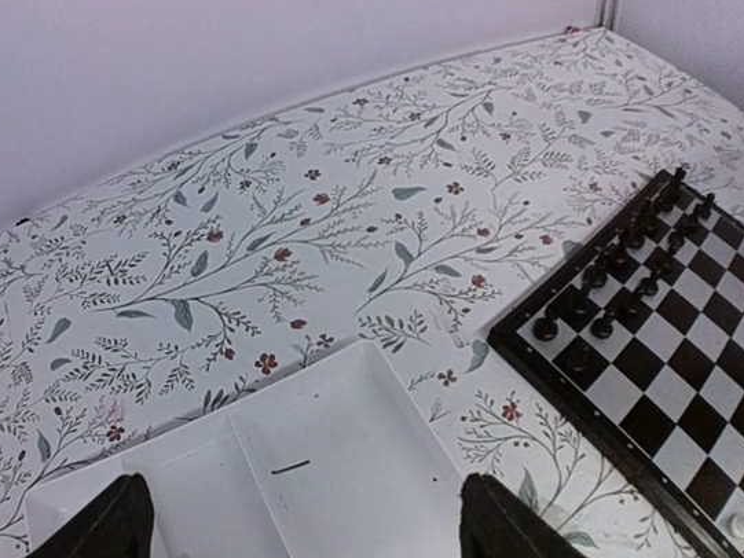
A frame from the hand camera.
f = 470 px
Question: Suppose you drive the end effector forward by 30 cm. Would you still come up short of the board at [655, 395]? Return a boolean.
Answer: False

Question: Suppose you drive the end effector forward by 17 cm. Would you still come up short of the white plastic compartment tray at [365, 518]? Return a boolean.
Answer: False

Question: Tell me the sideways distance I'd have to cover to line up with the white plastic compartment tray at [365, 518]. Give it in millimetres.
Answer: Right: 36 mm

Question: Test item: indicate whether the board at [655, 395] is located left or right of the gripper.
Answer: Right

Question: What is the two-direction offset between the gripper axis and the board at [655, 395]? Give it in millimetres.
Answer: Right: 230 mm / down: 93 mm

